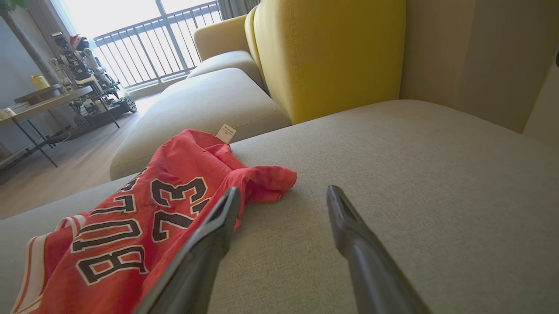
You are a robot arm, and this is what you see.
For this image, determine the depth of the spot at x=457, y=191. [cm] 22.8 cm
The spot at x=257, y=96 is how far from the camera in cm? 76.4 cm
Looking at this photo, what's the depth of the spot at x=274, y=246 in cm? 21.2 cm
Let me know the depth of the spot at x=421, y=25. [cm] 47.4 cm
